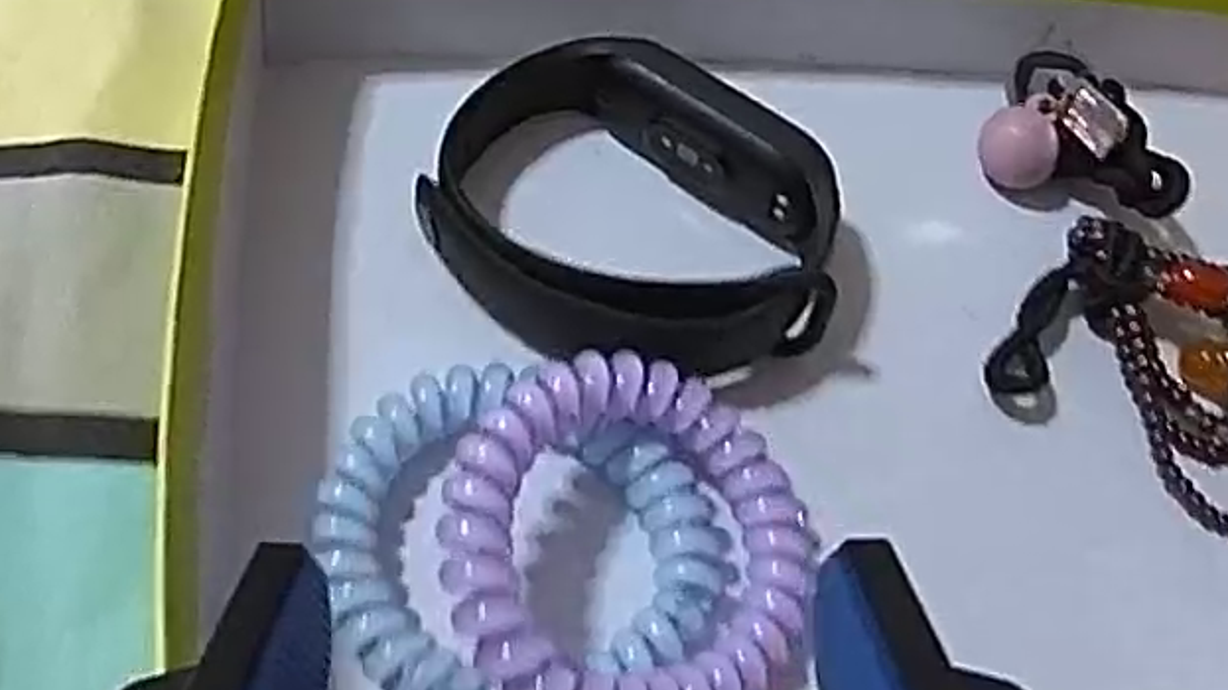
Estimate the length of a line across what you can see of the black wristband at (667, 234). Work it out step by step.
Real size ≈ 6.7 cm
Endpoints: (453, 115), (827, 323)
Size in the image = √((827 - 453)² + (323 - 115)²) = 428 px
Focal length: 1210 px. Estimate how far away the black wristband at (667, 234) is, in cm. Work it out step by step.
Depth = focal length × real size / size in the image = 1210 × 6.7 / 428 = 18.9 cm
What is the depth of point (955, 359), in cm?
19.2
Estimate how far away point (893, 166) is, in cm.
21.5
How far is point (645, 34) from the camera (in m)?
0.218
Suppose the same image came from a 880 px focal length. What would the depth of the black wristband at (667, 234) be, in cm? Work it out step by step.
Depth = focal length × real size / size in the image = 880 × 6.7 / 428 = 13.8 cm
